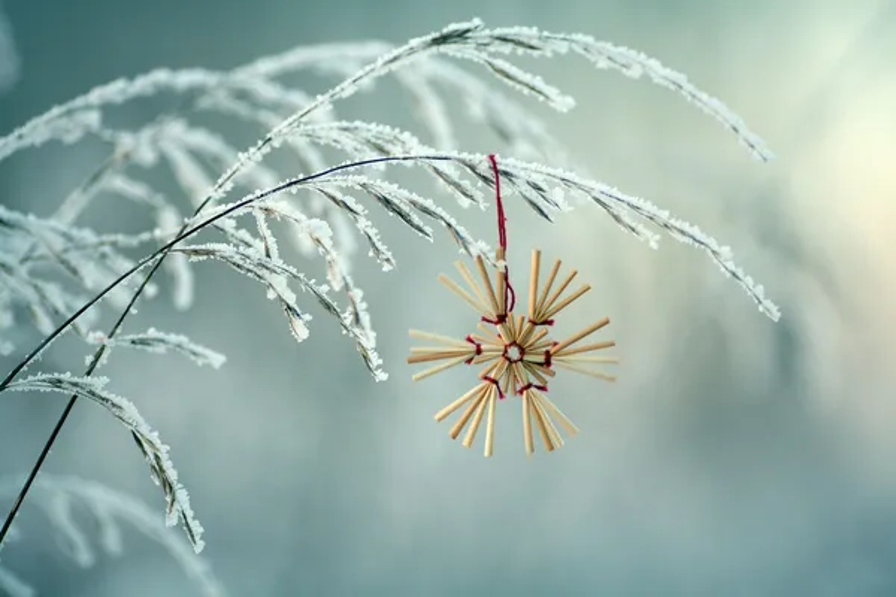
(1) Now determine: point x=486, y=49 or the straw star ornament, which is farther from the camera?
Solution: the straw star ornament
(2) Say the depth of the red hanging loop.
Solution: roughly 30.3 centimetres
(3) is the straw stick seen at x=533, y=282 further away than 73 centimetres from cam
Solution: nope
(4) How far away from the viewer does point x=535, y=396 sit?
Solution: roughly 29.8 centimetres
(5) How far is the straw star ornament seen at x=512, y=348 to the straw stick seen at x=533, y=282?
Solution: roughly 1.8 centimetres
